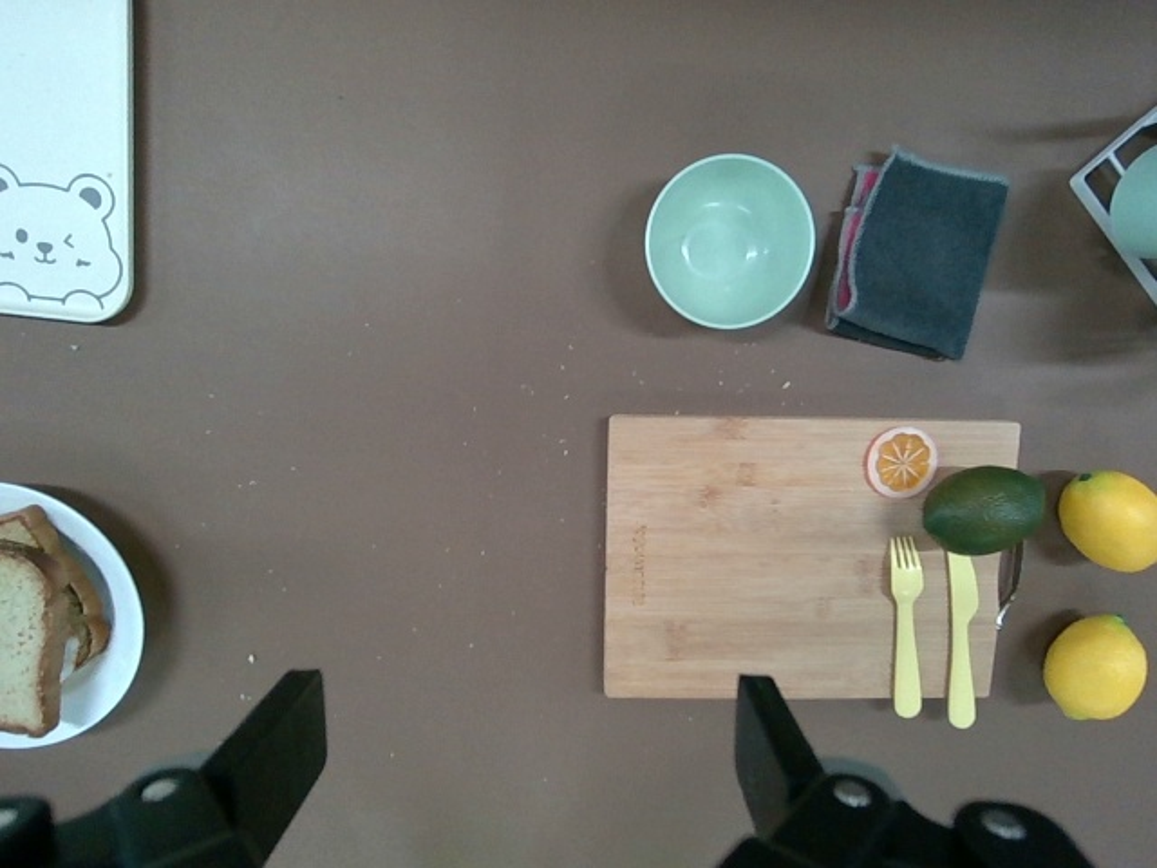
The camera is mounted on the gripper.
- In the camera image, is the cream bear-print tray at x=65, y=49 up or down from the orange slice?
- up
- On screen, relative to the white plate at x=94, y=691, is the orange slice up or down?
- up
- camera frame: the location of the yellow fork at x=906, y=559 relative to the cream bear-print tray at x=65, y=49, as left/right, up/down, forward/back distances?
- right 64.5 centimeters, down 38.7 centimeters and forward 4.0 centimeters
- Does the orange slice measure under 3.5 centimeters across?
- no
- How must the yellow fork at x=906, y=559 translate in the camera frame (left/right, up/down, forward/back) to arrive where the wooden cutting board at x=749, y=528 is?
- left 12.6 centimeters, up 2.5 centimeters and forward 0.4 centimeters
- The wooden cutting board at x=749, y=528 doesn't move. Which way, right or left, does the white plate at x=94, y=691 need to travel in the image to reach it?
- right
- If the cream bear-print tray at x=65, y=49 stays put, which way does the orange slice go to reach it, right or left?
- left
